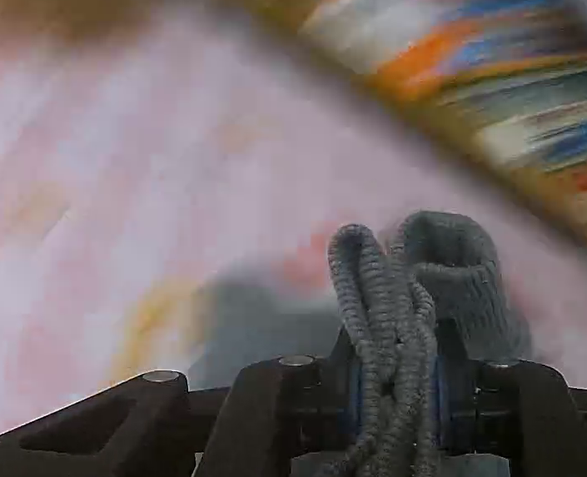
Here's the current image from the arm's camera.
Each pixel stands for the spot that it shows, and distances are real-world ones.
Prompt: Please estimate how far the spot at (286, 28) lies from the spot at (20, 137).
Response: about 333 mm

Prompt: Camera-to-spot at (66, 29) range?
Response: about 388 mm

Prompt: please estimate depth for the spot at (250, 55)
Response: about 559 mm

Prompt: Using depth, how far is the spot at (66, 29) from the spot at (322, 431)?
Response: about 373 mm

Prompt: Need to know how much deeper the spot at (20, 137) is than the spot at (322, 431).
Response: about 217 mm

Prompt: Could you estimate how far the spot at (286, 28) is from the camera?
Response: about 577 mm

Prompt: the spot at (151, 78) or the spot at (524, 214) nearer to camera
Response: the spot at (151, 78)

